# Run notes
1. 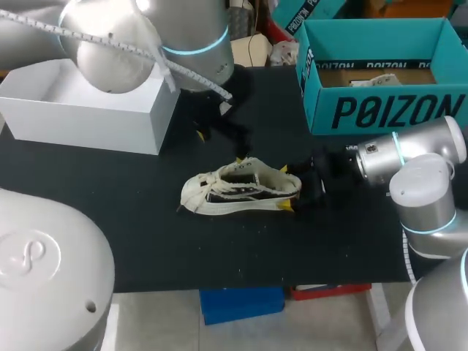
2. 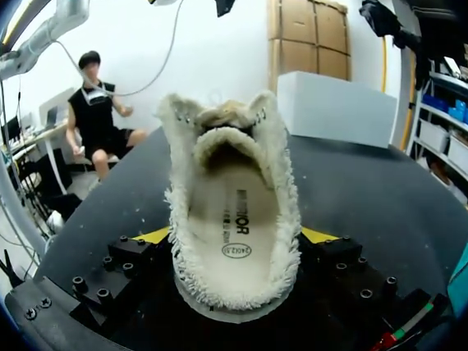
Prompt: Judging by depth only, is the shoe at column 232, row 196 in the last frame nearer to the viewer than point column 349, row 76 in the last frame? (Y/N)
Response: Y

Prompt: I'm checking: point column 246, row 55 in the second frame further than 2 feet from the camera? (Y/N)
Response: Y

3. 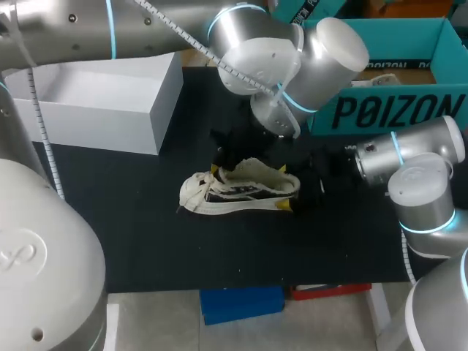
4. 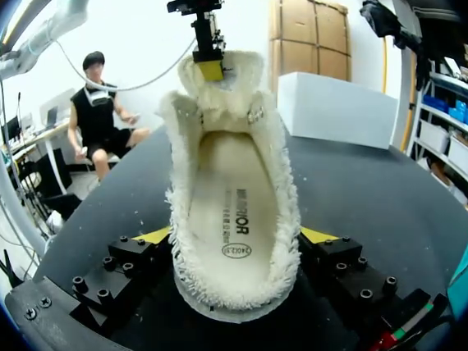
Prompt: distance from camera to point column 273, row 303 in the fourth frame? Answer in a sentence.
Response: Point column 273, row 303 in the fourth frame sits 0.2 feet from the camera.

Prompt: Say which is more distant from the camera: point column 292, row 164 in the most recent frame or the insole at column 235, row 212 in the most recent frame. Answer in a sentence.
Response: Of point column 292, row 164 in the most recent frame and the insole at column 235, row 212 in the most recent frame, the more distant from the viewpoint is point column 292, row 164 in the most recent frame.

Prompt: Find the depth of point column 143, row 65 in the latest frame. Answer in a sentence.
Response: Point column 143, row 65 in the latest frame has a depth from the camera of 4.2 feet.

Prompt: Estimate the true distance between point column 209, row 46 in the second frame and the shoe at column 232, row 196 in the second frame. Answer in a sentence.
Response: A straight line from point column 209, row 46 in the second frame to the shoe at column 232, row 196 in the second frame would be 5.2 feet long.

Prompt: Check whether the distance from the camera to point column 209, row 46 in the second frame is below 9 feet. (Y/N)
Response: Y

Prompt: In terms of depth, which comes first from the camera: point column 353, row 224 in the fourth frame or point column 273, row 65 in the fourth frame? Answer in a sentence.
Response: Looking at point column 353, row 224 in the fourth frame and point column 273, row 65 in the fourth frame, what sits nearer the lens is point column 353, row 224 in the fourth frame.

